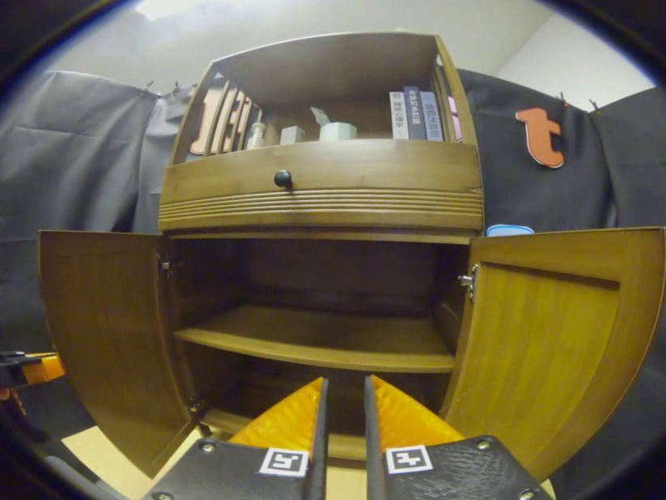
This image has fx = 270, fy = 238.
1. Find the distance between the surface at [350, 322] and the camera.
54.3cm
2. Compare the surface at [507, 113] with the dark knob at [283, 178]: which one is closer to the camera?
the dark knob at [283, 178]
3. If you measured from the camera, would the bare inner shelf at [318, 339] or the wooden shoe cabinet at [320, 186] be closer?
the wooden shoe cabinet
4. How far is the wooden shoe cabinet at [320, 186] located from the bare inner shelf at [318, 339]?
29.8cm
